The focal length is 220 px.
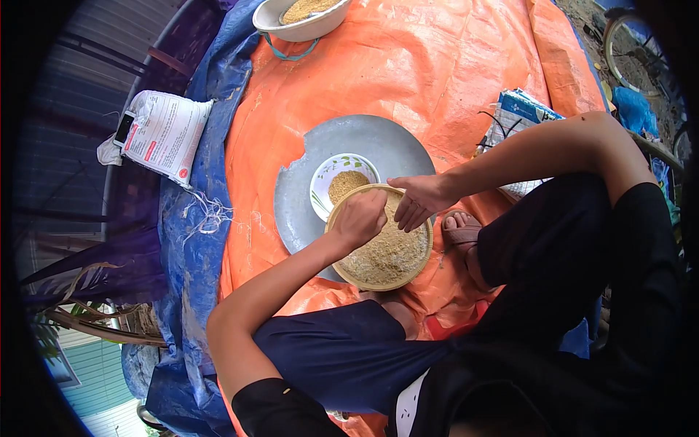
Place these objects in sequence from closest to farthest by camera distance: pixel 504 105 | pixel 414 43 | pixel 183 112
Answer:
1. pixel 504 105
2. pixel 414 43
3. pixel 183 112

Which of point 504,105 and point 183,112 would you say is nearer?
point 504,105

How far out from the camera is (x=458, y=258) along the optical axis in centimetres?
56.8

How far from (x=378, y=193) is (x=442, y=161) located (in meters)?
0.315

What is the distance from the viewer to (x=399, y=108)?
654 mm

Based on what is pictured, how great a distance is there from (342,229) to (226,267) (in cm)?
65.6

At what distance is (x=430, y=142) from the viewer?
0.612 metres

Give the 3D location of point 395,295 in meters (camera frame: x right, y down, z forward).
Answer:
(0.111, 0.248, 0.622)

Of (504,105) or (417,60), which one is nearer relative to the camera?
(504,105)

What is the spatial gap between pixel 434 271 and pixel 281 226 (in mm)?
484

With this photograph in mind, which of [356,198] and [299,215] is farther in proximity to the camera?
[299,215]

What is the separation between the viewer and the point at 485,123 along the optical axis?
1.869ft

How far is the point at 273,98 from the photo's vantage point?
0.764 meters

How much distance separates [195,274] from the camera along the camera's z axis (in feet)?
2.242

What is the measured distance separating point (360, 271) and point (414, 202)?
0.832 ft

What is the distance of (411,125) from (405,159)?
11.1 cm

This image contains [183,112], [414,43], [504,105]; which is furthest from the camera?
[183,112]

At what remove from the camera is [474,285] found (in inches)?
21.46

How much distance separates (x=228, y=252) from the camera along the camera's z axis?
796 mm

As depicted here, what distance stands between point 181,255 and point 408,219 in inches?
38.74

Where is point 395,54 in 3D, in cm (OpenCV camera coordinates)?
(13.4, -54.9, 63.8)

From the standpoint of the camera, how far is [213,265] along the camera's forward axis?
2.377ft

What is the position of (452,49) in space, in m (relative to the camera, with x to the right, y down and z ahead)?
(0.340, -0.584, 0.597)
